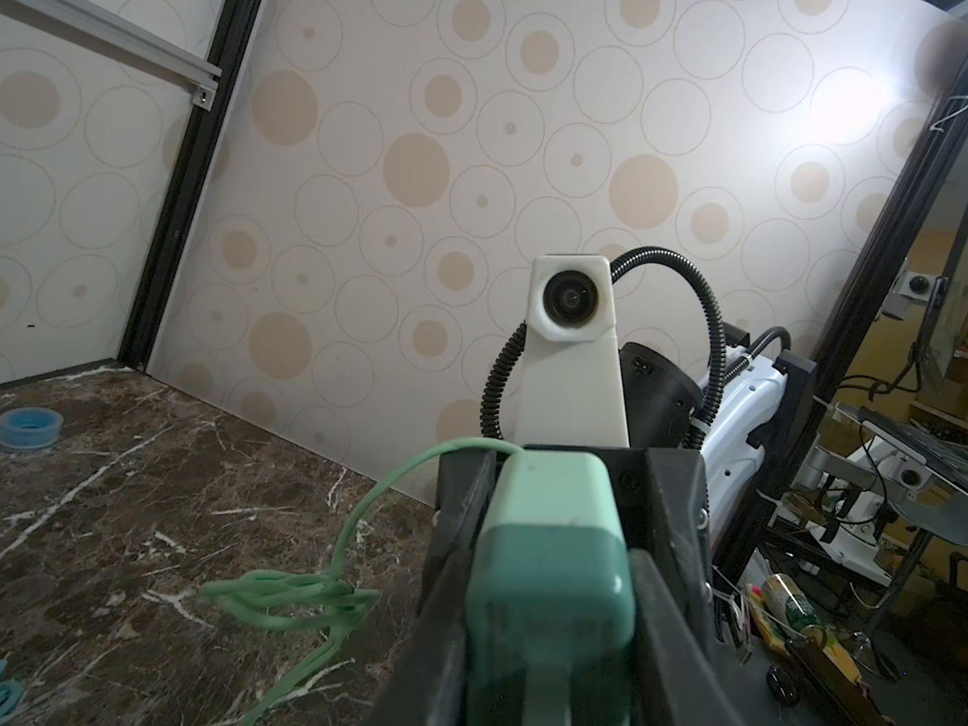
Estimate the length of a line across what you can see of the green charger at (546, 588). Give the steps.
Real span: about 2.6 cm
Edge pixels: (467, 588), (632, 588)
Span in pixels = 632 - 467 = 165 px
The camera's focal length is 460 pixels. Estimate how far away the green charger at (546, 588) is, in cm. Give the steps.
Depth = focal length * real span / span in pixels = 460 * 2.6 / 165 = 7.2 cm
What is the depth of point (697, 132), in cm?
70.4
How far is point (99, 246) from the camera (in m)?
0.645
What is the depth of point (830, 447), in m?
0.769
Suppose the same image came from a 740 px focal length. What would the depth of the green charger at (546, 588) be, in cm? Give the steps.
Depth = focal length * real span / span in pixels = 740 * 2.6 / 165 = 11.7 cm
